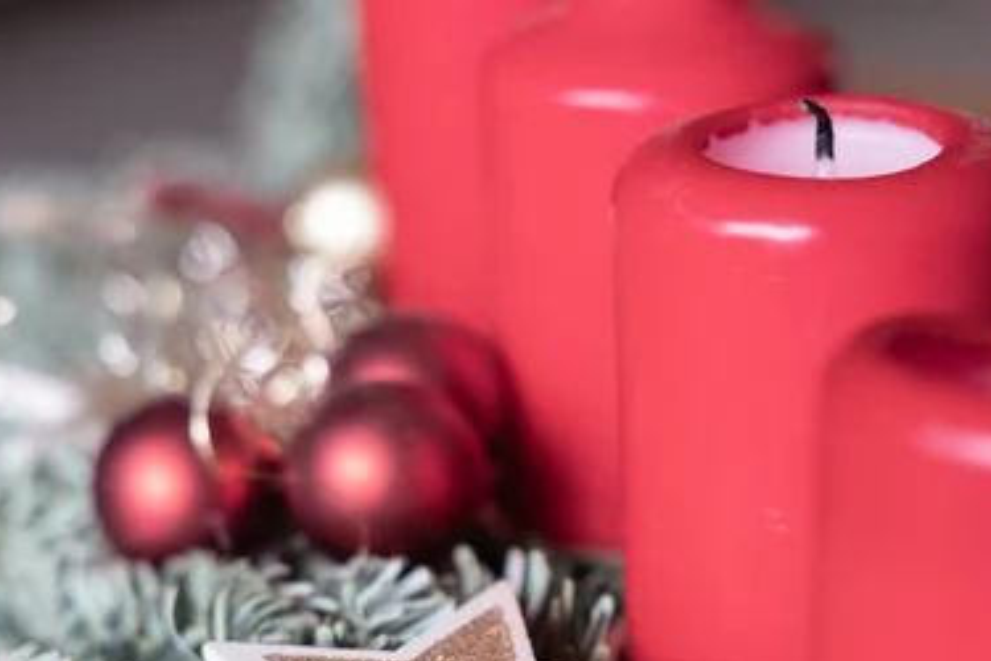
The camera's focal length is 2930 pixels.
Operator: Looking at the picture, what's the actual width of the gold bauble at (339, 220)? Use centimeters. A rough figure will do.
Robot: It's about 2 cm across.
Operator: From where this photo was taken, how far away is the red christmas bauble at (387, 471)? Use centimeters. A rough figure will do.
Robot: The camera is 43 cm from the red christmas bauble at (387, 471).
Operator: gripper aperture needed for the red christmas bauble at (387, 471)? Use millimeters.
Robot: I'd say 30 mm.
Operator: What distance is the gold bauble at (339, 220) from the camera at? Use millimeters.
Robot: Maybe 573 mm.
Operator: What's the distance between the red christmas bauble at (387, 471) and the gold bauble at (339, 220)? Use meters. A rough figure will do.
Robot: Around 0.15 m, point to point.
